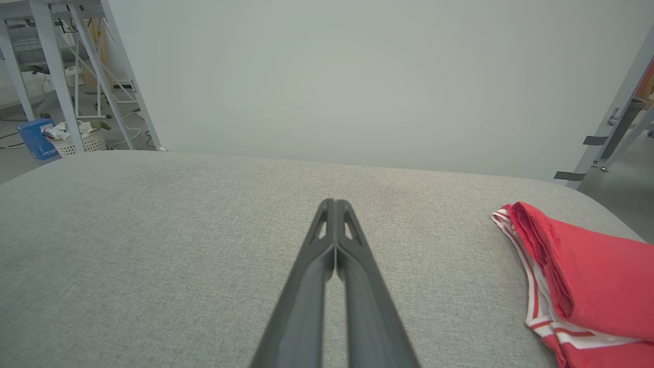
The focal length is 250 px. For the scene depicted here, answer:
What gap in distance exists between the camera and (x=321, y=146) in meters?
0.686

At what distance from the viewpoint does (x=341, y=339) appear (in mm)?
201

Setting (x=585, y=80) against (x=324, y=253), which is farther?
(x=585, y=80)

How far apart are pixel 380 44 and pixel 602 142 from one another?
52.8cm

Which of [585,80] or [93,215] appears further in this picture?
[585,80]

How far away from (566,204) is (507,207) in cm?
14.3

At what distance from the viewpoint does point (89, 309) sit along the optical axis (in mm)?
225

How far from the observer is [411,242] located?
0.288m

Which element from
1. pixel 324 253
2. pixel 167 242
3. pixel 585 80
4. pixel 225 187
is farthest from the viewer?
pixel 585 80

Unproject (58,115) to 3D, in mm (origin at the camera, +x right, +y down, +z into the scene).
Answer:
(-2361, -600, 2126)

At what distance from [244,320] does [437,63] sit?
564mm

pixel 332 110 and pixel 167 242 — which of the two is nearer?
pixel 167 242

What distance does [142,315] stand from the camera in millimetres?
220

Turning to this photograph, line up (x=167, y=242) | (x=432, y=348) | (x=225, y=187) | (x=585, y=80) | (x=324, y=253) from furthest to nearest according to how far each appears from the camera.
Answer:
(x=585, y=80) > (x=225, y=187) > (x=167, y=242) > (x=432, y=348) > (x=324, y=253)

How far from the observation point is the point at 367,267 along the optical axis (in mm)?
72

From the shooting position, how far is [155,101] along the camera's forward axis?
0.751 metres

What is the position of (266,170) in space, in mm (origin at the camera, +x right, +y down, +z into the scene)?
(-102, -21, 444)

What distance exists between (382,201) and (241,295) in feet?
0.710

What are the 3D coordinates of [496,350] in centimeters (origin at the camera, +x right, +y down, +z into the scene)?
(13.5, 13.2, 19.1)

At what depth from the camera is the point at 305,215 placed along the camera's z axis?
0.327 metres

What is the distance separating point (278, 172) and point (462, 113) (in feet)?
1.401

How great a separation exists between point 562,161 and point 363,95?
47.9 cm

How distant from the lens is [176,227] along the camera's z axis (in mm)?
311
